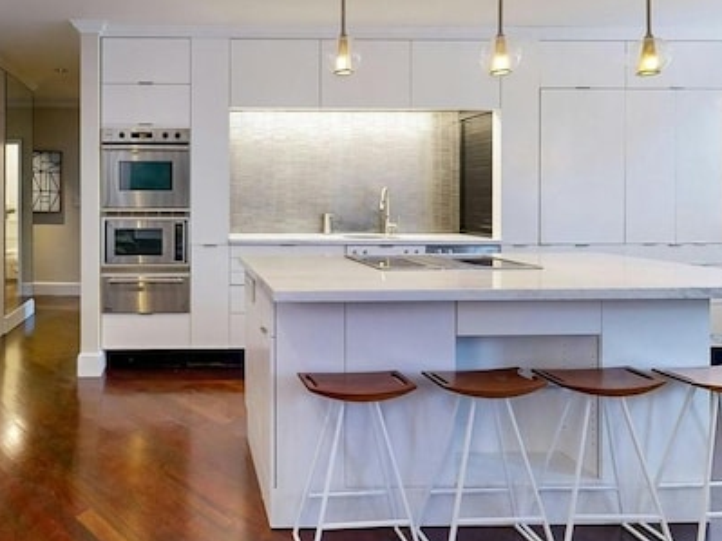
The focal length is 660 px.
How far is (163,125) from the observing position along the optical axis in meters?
4.64

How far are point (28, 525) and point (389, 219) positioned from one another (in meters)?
3.46

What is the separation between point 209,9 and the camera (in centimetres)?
420

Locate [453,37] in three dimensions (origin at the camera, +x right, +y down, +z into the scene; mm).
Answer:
(672, -1697, 4635)

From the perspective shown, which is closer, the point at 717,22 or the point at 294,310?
the point at 294,310

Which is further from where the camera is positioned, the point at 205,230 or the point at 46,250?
the point at 46,250

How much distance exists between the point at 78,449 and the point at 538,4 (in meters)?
3.65

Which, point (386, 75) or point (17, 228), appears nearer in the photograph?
point (386, 75)

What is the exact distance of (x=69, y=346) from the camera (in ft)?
18.5

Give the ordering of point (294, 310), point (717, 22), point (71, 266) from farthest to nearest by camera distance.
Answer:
point (71, 266)
point (717, 22)
point (294, 310)

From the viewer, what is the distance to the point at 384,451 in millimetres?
2453

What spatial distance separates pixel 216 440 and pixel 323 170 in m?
2.55

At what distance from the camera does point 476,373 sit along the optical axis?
2.31m

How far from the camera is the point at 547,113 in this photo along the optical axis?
4.70 m

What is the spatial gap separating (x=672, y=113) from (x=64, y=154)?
276 inches

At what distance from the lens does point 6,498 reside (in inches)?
108

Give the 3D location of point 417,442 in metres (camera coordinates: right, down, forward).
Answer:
(0.21, 0.63, 2.45)

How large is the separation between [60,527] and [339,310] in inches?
50.5

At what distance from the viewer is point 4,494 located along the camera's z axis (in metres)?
2.78

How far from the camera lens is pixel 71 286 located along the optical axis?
8473 millimetres

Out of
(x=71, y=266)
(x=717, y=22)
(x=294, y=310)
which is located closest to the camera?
(x=294, y=310)

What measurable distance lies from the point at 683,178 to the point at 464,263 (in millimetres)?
2655

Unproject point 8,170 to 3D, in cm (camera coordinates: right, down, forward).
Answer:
(-361, -103, 683)
